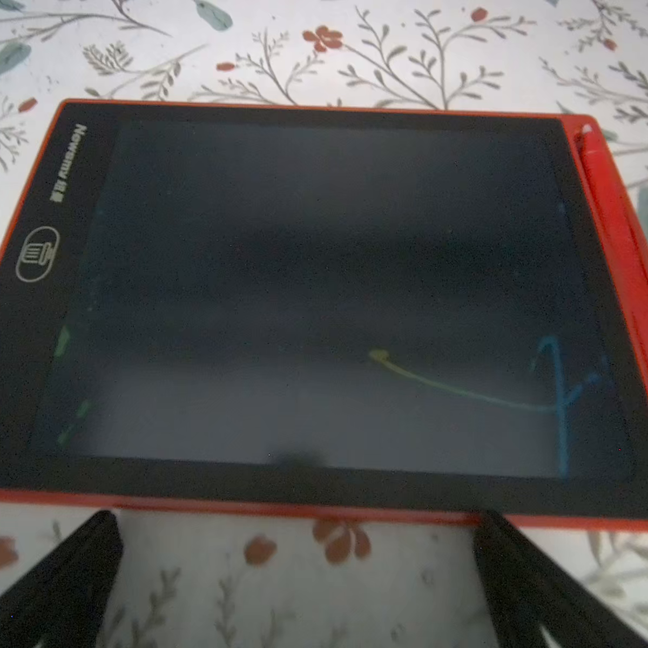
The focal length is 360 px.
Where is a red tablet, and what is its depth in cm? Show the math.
Pixel: (318, 314)
Endpoints: (327, 516), (346, 109)
Apparent size = √((346 - 327)² + (516 - 109)²) = 407 px
True size ≈ 14.2 cm
Depth = focal length × true size / apparent size = 360 × 14.2 / 407 = 12.6 cm
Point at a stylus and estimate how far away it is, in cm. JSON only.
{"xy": [599, 167], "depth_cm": 13.9}
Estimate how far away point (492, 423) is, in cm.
10.5
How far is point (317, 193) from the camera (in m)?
0.135
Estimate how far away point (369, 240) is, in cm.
12.7
